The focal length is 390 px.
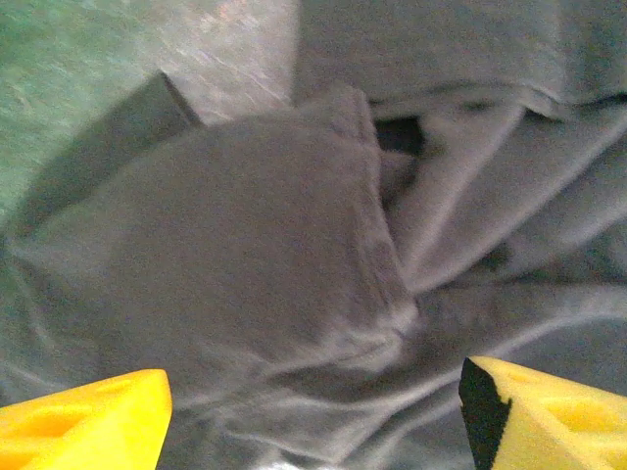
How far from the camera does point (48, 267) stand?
0.173 m

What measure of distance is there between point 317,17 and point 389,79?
1.93 inches

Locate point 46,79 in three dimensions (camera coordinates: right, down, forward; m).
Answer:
(-0.130, -0.078, 0.190)

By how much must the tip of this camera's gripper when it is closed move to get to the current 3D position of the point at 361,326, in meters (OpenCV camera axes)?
(0.018, -0.002, 0.047)

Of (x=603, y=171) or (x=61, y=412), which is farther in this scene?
(x=603, y=171)

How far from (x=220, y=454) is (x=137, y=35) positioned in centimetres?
20.6

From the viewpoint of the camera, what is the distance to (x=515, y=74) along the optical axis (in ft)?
0.583

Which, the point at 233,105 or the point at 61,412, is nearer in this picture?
the point at 61,412

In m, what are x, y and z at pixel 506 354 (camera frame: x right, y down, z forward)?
(0.098, 0.059, 0.190)

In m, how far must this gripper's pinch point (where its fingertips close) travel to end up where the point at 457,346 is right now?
0.117

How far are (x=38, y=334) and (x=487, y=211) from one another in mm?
214

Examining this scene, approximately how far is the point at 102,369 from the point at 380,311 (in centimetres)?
12.4

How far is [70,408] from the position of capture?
71 mm

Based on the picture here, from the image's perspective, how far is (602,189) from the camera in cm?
19.9

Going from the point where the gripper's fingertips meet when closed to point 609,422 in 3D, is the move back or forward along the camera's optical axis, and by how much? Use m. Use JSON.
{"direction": "back", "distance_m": 0.028}

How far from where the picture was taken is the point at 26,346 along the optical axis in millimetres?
176

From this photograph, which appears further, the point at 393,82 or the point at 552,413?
the point at 393,82

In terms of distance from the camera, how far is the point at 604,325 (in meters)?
0.199

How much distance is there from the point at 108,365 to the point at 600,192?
255 mm

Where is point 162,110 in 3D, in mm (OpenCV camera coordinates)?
(-73, -63, 192)

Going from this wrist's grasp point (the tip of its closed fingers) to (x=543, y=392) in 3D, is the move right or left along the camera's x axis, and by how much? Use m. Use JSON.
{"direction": "right", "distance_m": 0.043}

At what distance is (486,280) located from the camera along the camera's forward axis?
19.3 centimetres

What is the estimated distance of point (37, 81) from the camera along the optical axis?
0.189 meters

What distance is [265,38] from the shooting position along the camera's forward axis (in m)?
0.194

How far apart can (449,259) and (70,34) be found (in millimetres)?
213
